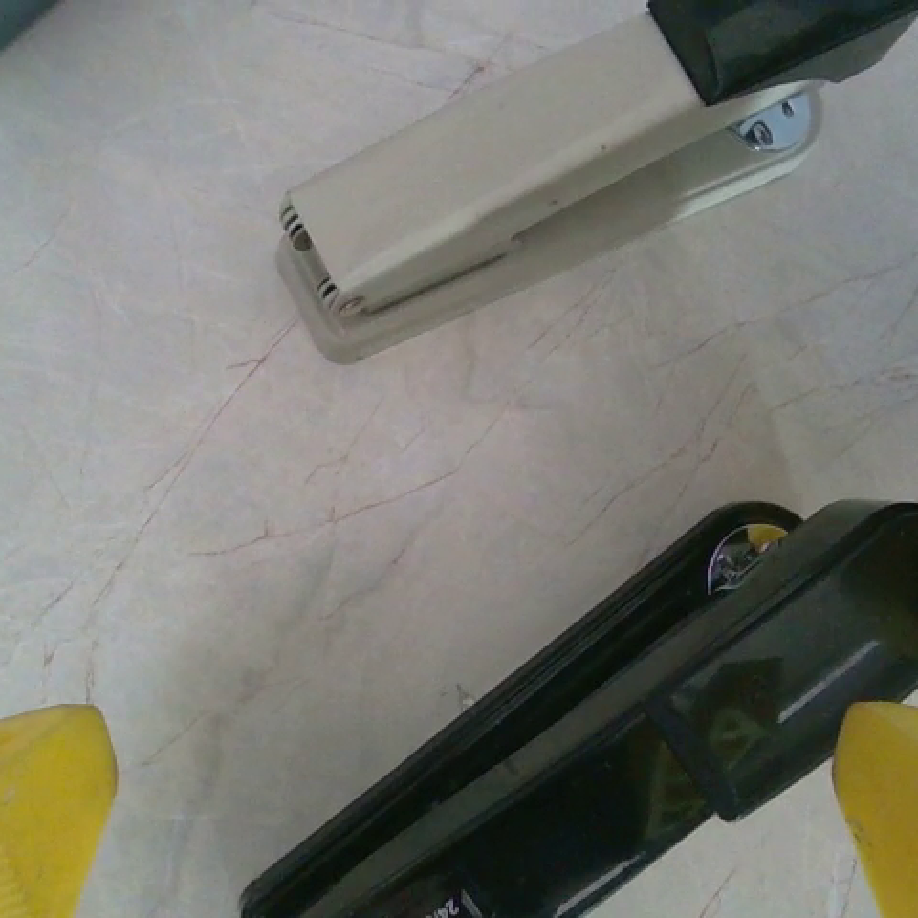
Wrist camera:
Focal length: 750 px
In the wrist camera view, aligning the jaws with the matt beige stapler @ x=498, y=192 takes a move of 0.5cm right and 5.6cm up.
The approach-axis offset between the TCP and the matt beige stapler @ x=498, y=192 is 8.4cm.
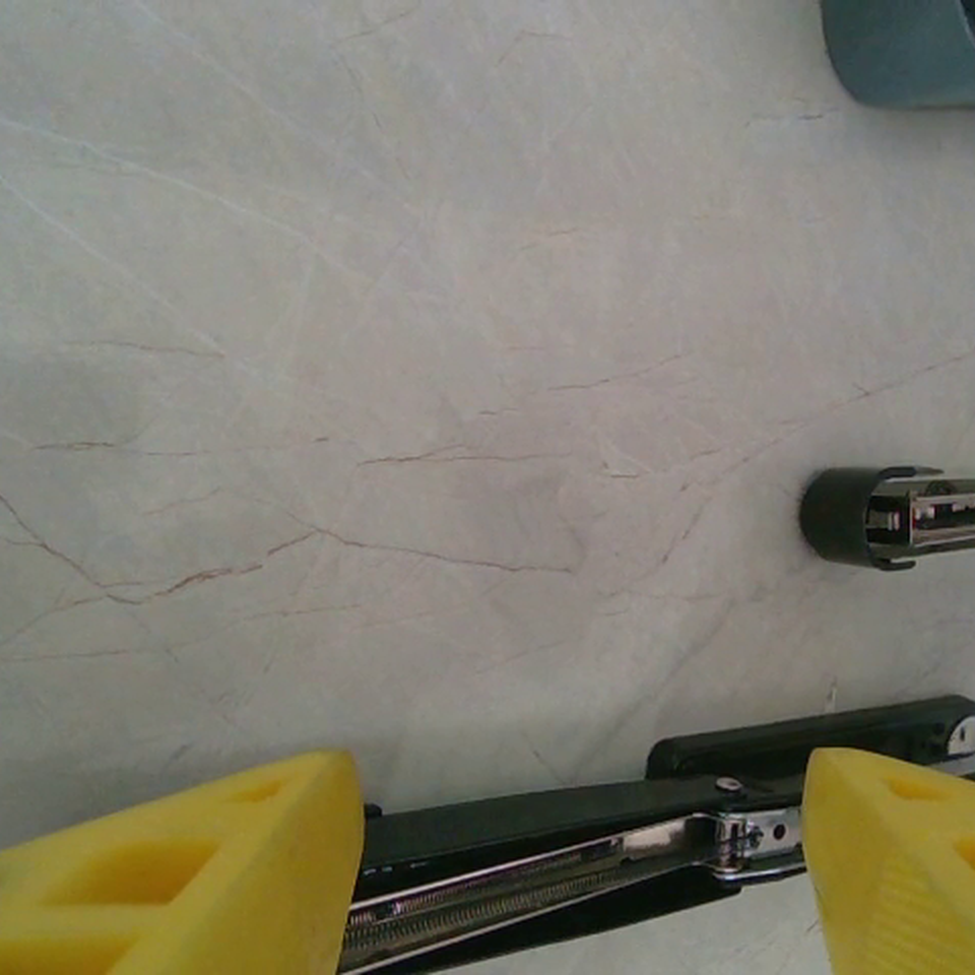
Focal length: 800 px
In the wrist camera view, aligning the jaws with the stapler @ x=608, y=841 takes a move of 0.6cm right and 6.7cm down.
The approach-axis offset between the TCP and the stapler @ x=608, y=841 is 4.9cm.
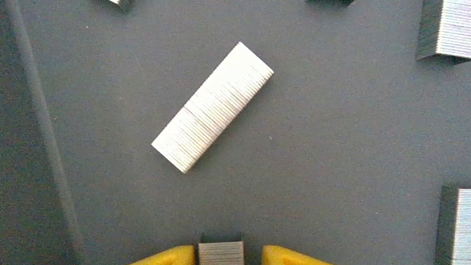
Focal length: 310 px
In the wrist camera view, aligning the jaws with the staples @ x=212, y=106 takes a move of 0.5cm left and 4.6cm up.
The approach-axis offset between the TCP and the staples @ x=212, y=106 is 1.0cm.
